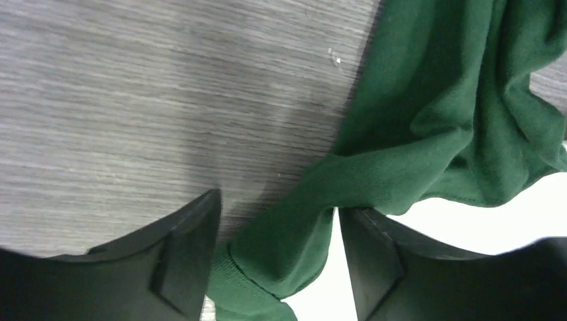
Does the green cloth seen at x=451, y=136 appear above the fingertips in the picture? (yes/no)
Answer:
yes
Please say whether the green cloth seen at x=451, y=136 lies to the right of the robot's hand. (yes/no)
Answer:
yes
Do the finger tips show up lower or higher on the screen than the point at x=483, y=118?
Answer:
lower
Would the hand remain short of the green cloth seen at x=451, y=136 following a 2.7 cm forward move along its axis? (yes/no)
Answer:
no
